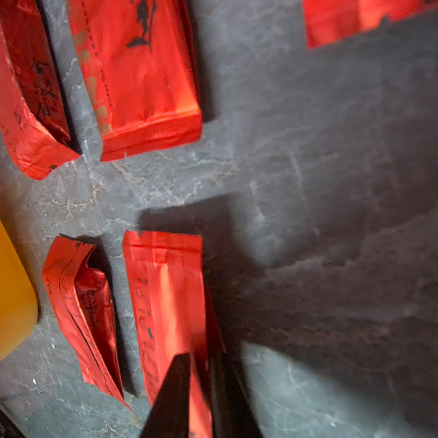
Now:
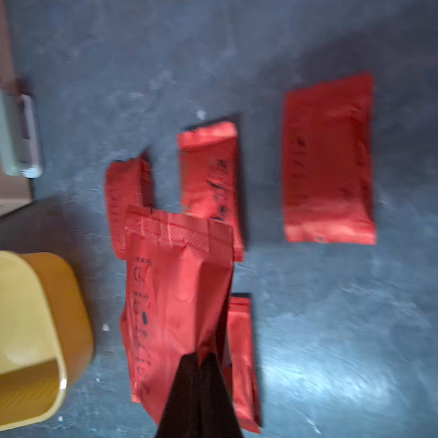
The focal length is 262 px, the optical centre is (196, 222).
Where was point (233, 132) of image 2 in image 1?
out of view
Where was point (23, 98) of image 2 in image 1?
out of view
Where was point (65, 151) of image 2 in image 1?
out of view
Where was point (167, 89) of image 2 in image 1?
out of view
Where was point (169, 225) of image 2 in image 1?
moved
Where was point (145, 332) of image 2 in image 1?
moved
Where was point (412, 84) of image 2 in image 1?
out of view
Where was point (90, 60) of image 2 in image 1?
out of view
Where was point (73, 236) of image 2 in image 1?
out of view
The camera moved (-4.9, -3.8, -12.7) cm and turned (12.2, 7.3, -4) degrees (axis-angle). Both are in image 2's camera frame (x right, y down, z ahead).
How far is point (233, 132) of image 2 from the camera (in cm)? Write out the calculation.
Match in image 1: out of view, so can't triangulate
Depth ≈ 23.1 cm
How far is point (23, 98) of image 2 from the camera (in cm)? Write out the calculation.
Match in image 1: out of view, so can't triangulate
Depth ≈ 37.7 cm
